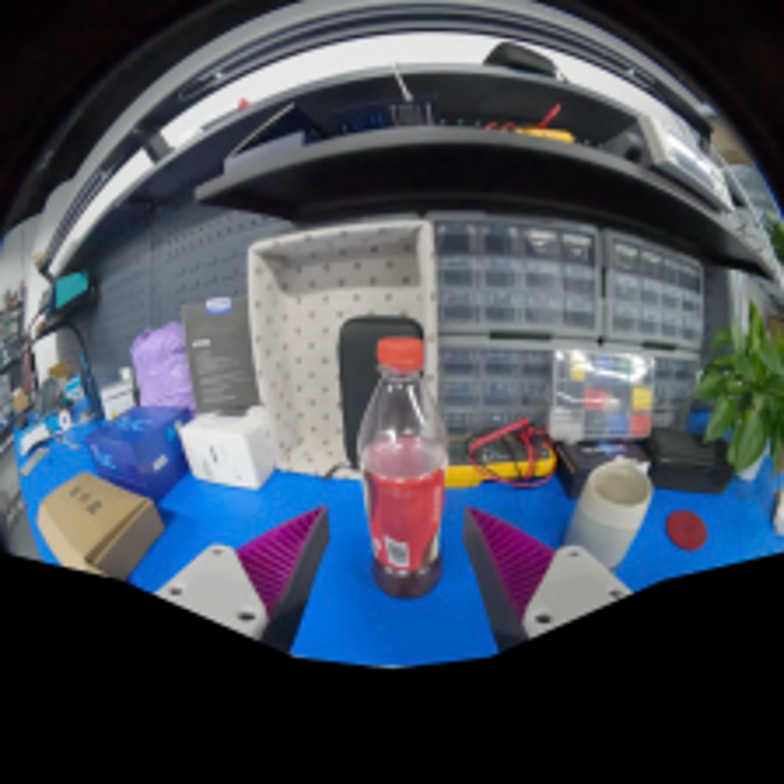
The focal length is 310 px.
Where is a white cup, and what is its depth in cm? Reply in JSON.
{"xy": [610, 512], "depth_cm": 20.8}
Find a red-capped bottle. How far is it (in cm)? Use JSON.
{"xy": [404, 474], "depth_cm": 20.5}
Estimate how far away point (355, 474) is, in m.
0.468
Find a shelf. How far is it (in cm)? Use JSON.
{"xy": [491, 176], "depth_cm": 34.8}
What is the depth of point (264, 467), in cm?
46.1
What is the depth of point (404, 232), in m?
0.364
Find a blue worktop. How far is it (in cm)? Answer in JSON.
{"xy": [351, 624], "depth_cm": 22.7}
